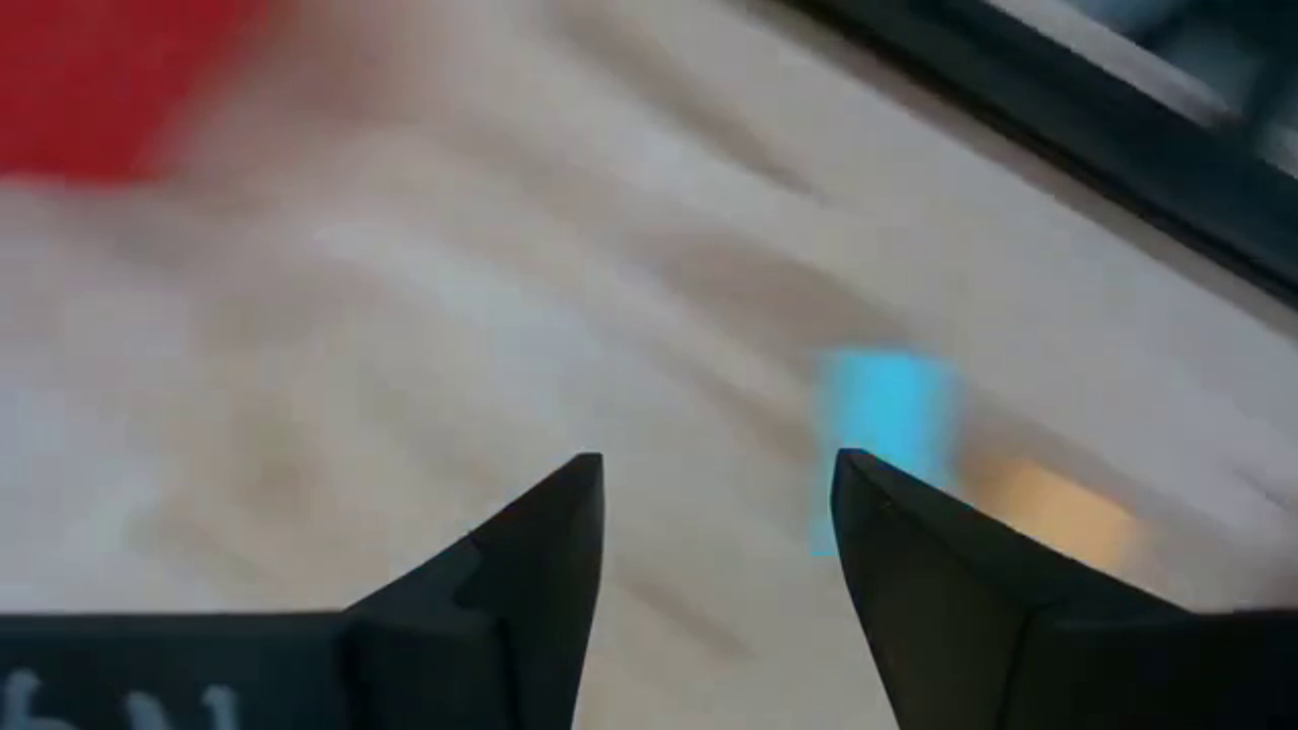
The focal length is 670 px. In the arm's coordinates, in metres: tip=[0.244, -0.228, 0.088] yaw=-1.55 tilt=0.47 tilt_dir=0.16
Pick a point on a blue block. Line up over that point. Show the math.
Blue block: at (887, 434)
Going straight down, the gripper lands at: (711, 462)
Error right in the image ~ 0.053 m
Error up in the image ~ 0.008 m
Image right, in the arm's axes = (cos(yaw), sin(yaw)) = (cos(-1.55), sin(-1.55)) = (0.021, -1.000)
Image up, in the arm's axes = (-sin(yaw), cos(yaw)) = (1.000, 0.021)
Move = error right * image right + error up * image up = 0.053 * (0.021, -1.000) + 0.008 * (1.000, 0.021) = (0.009, -0.053) m
Goal = tip + move = (0.244, -0.228) + (0.009, -0.053) = (0.253, -0.281) m
Distance to move = sqrt(0.009**2 + (-0.053)**2) = 0.054 m
Lined up before the move (within 0.02 m)? 0.054 >= 0.02, so no
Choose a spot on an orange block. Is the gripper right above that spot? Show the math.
Orange block: at (1055, 509)
Going straight down, the gripper lands at: (711, 462)
Error right in the image ~ 0.103 m
Error up in the image ~ -0.014 m
Image right, in the arm's axes = (cos(yaw), sin(yaw)) = (cos(-1.55), sin(-1.55)) = (0.021, -1.000)
Image up, in the arm's axes = (-sin(yaw), cos(yaw)) = (1.000, 0.021)
Move = error right * image right + error up * image up = 0.103 * (0.021, -1.000) + (-0.014) * (1.000, 0.021) = (-0.012, -0.103) m
Goal = tip + move = (0.244, -0.228) + (-0.012, -0.103) = (0.232, -0.331) m
Distance to move = sqrt((-0.012)**2 + (-0.103)**2) = 0.104 m
Lined up (within 0.02 m)? 0.104 >= 0.02, so no
